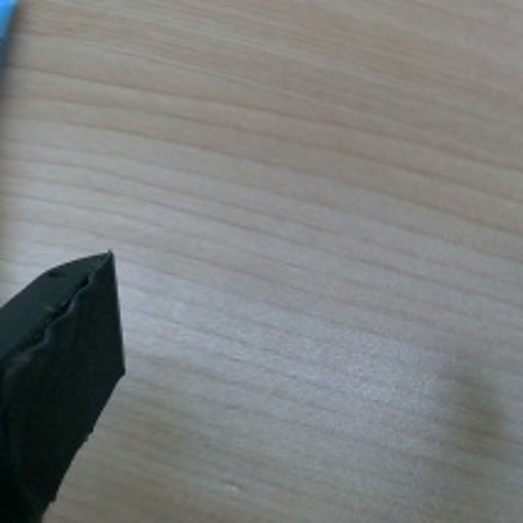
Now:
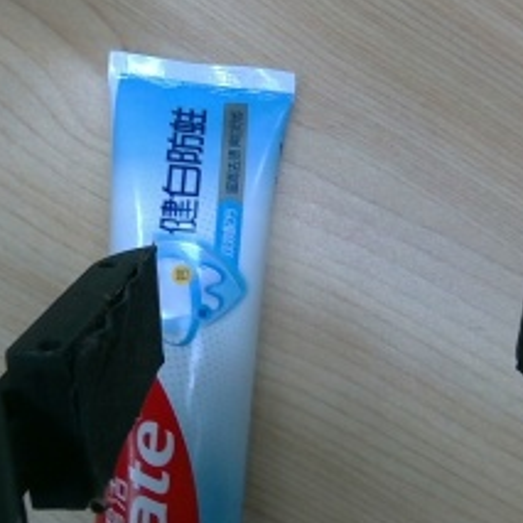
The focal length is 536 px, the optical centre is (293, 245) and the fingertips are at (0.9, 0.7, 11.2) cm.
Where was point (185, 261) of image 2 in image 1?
out of view
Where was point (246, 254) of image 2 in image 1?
out of view
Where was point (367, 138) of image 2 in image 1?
[110, 31]
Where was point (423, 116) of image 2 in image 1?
[174, 2]
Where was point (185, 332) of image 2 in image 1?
out of view
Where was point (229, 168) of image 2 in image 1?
out of view
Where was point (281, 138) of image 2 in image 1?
out of view
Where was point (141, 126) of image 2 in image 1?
out of view
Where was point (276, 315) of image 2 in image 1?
[2, 211]
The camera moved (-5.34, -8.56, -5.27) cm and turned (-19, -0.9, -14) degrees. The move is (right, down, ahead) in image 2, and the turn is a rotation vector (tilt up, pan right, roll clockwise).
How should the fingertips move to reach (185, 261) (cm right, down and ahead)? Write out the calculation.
Match in image 1: out of view, so can't triangulate
Depth ≈ 14.8 cm
Right of the camera = (x - centre x) * depth / focal length = (185 - 293) * 14.8 / 536 = -3.0 cm
Down from the camera = (y - centre y) * depth / focal length = (261 - 245) * 14.8 / 536 = 0.4 cm
Offset = (right, down, depth) - fingertips = (-3.0, 0.4, 14.8) - (0.9, 0.7, 11.2) = (-3.9, -0.3, 3.6) cm
Between the fingers? no
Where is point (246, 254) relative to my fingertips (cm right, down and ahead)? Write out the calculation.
Match in image 1: out of view, so can't triangulate
Depth ≈ 15.4 cm
Right of the camera = (x - centre x) * depth / focal length = (246 - 293) * 15.4 / 536 = -1.4 cm
Down from the camera = (y - centre y) * depth / focal length = (254 - 245) * 15.4 / 536 = 0.3 cm
Offset = (right, down, depth) - fingertips = (-1.4, 0.3, 15.4) - (0.9, 0.7, 11.2) = (-2.3, -0.4, 4.2) cm
Between the fingers? no
